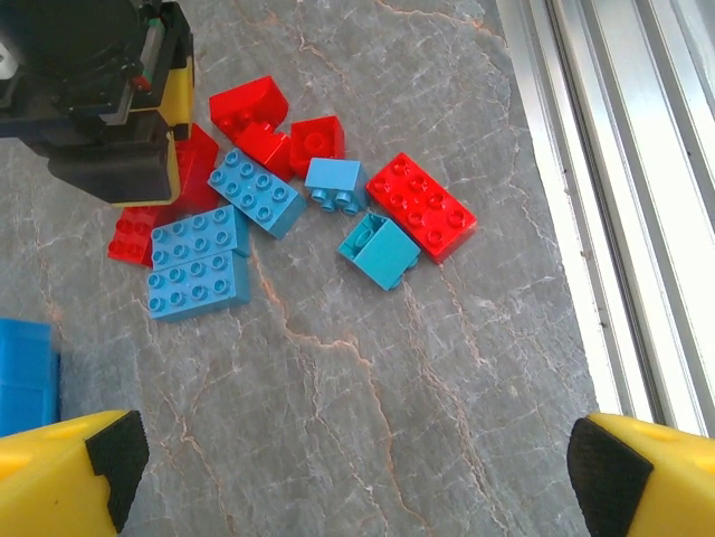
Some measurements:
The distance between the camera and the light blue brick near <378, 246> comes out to 247 mm.
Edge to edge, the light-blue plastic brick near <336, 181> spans 36 mm.
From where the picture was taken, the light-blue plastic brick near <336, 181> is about 259 mm away.
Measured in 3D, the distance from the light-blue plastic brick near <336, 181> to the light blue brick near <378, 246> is 47 mm.
